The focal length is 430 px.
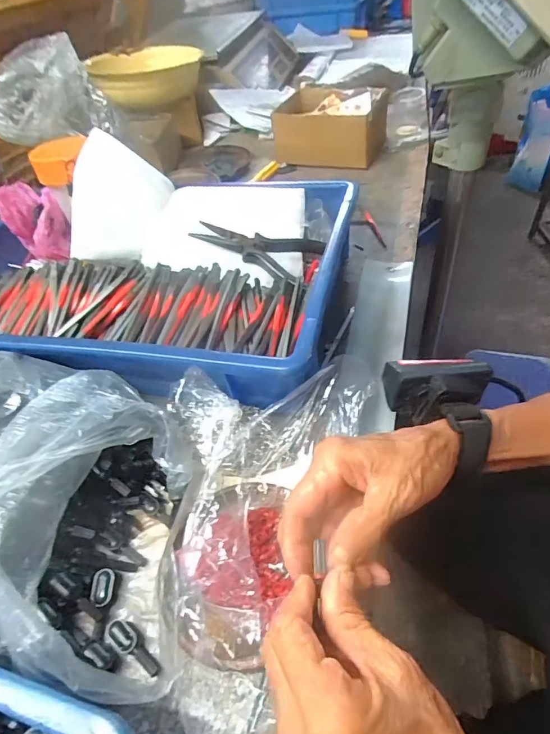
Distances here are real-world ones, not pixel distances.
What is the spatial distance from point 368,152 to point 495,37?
0.251 metres

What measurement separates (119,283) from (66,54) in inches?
15.82

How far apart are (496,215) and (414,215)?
3.972 feet

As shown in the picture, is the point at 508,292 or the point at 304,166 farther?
the point at 508,292

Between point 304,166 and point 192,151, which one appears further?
point 192,151

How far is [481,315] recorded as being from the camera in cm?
127.5

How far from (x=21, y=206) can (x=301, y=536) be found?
505 millimetres

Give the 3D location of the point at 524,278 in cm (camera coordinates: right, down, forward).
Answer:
(79.6, -28.0, 137.6)

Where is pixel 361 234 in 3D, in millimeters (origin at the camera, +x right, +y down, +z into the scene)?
(107, -162, 541)

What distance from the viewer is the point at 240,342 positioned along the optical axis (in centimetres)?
36.6

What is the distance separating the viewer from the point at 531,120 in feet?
5.249

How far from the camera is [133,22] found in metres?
0.959

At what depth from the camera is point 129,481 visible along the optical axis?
1.077 feet

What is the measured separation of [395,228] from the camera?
539 mm

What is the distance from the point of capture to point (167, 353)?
331mm

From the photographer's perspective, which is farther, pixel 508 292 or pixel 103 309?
pixel 508 292

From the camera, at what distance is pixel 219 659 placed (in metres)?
0.239

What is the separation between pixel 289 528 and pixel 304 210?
36.1cm

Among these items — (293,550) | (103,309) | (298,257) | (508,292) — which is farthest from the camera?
(508,292)

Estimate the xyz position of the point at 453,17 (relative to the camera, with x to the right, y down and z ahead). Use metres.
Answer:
(0.162, -0.315, 0.409)

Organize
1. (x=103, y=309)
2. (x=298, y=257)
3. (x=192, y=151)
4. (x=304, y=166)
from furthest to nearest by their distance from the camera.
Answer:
(x=192, y=151)
(x=304, y=166)
(x=298, y=257)
(x=103, y=309)

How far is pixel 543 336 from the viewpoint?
1204 mm

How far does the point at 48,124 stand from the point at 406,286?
522 millimetres
